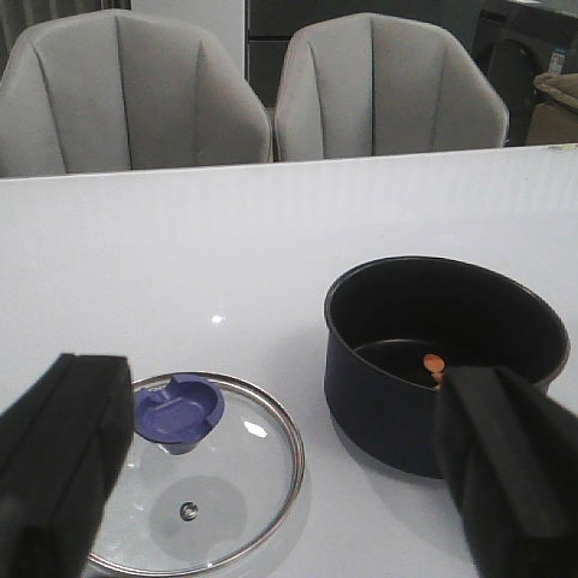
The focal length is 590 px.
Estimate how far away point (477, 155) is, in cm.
98.9
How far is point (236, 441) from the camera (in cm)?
43.9
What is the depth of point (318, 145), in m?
1.179
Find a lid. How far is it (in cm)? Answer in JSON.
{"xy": [189, 508], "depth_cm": 36.6}
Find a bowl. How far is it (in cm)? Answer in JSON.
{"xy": [396, 310], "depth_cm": 52.4}
